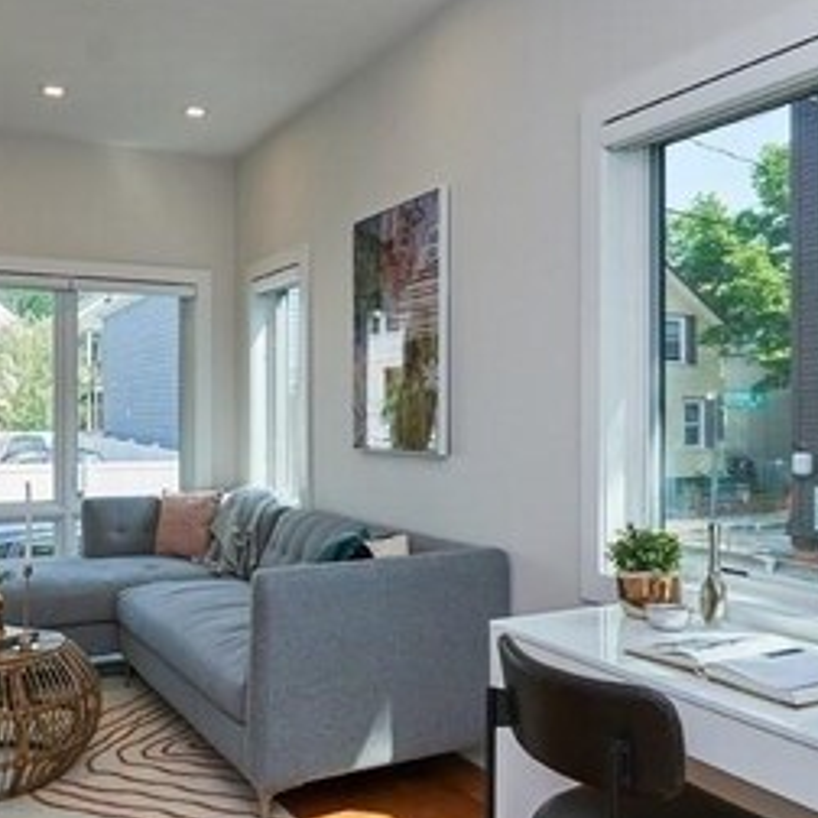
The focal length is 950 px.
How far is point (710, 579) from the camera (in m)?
2.279
